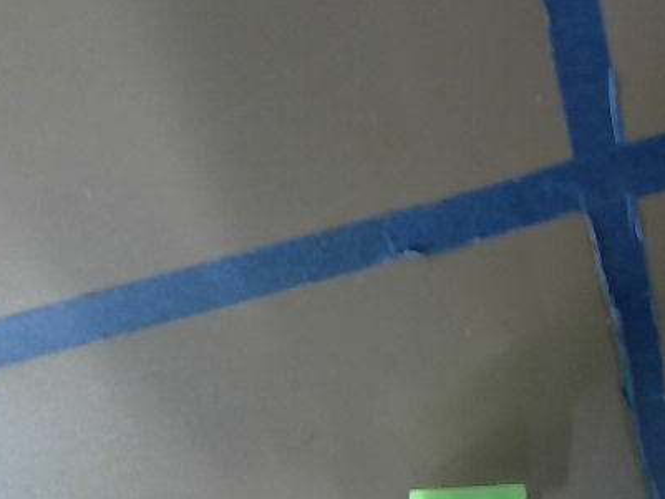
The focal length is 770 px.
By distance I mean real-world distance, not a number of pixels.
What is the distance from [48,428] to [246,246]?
0.061 metres

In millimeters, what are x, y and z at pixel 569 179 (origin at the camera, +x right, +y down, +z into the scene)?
(45, -13, 144)

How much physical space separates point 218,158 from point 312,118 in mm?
20

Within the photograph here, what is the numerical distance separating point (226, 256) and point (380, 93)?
44mm

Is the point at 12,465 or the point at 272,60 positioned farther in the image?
the point at 12,465

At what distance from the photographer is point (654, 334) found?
15.2 centimetres

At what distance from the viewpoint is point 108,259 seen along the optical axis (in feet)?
0.517

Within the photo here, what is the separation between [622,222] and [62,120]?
0.108 m

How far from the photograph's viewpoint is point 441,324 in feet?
0.510

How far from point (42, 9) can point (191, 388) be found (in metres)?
0.078

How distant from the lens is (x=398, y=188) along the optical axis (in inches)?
5.81

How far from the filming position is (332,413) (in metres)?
0.164

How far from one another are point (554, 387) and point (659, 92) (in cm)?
6.3

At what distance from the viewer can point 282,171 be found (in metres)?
0.149

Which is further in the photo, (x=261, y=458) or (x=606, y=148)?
(x=261, y=458)

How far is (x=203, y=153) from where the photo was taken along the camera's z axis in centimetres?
14.9

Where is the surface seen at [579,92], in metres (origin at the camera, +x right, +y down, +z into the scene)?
(0.045, -0.029, 0.139)

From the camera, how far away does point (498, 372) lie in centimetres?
15.8

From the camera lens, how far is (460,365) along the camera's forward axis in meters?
0.158

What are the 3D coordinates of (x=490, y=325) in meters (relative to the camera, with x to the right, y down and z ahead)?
(0.032, 0.016, 0.155)

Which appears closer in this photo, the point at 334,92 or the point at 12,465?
the point at 334,92
